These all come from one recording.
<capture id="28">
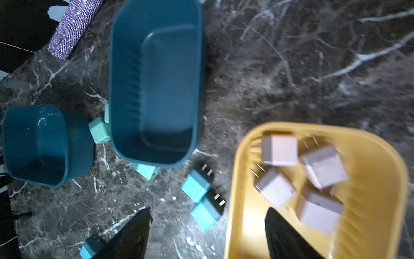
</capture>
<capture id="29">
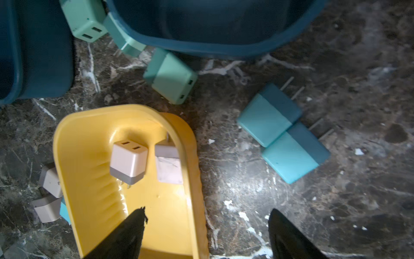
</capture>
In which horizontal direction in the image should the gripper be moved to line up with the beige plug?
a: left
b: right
a
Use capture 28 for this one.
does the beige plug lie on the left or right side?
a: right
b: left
a
